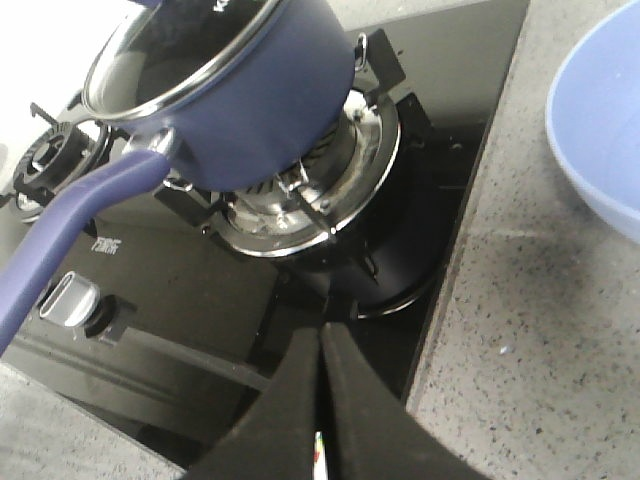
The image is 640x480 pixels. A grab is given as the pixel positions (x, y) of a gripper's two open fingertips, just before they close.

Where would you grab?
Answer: [[68, 337], [101, 279]]

